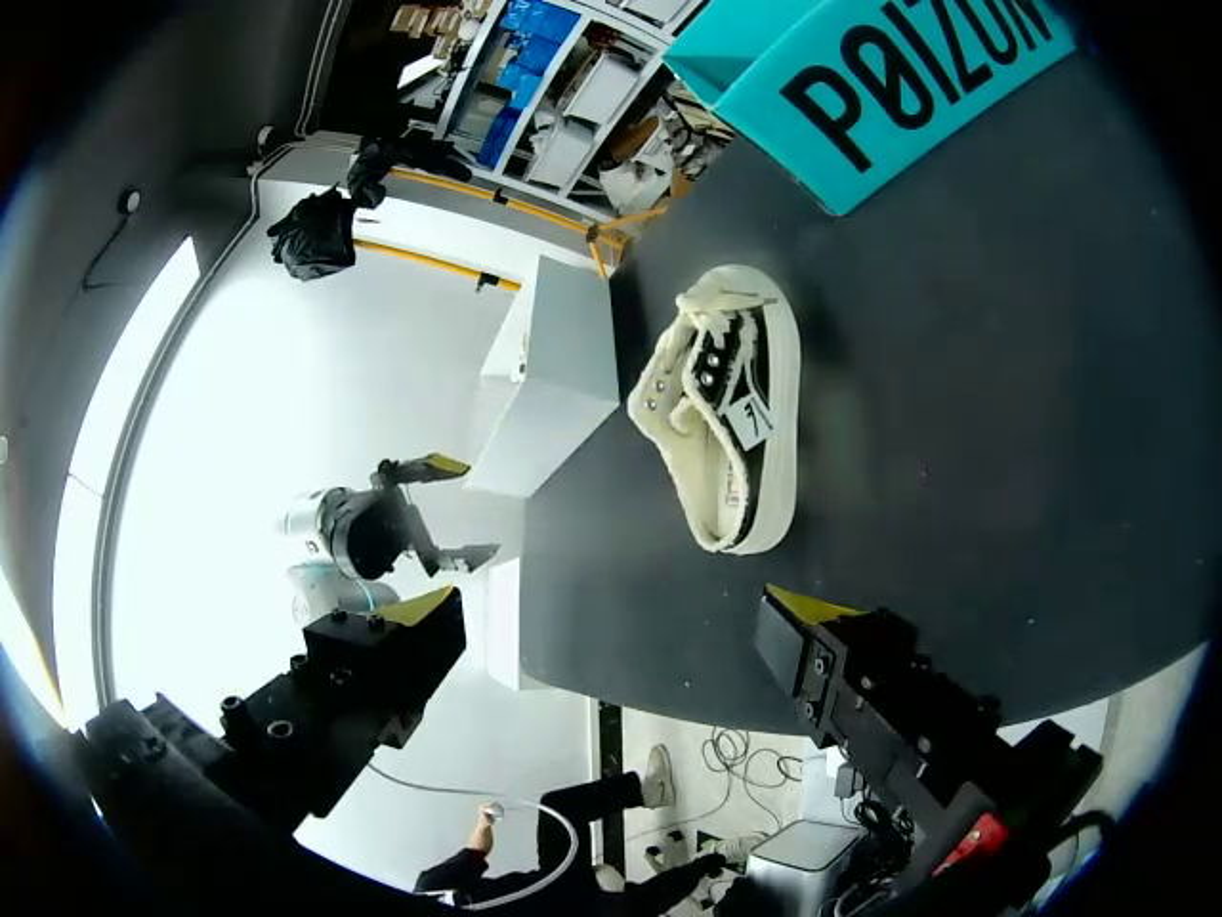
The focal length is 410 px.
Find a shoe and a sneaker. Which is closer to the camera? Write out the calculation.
Shoe: at (659, 778), depth ≈ 119.5 cm
Sneaker: at (715, 396), depth ≈ 26.9 cm
Comparison: 26.9 < 119.5
Closer: sneaker
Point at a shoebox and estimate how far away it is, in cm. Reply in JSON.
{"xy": [548, 377], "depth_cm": 51.8}
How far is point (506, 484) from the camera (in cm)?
76.1
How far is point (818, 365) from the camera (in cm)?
28.4
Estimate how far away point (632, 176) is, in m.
2.009
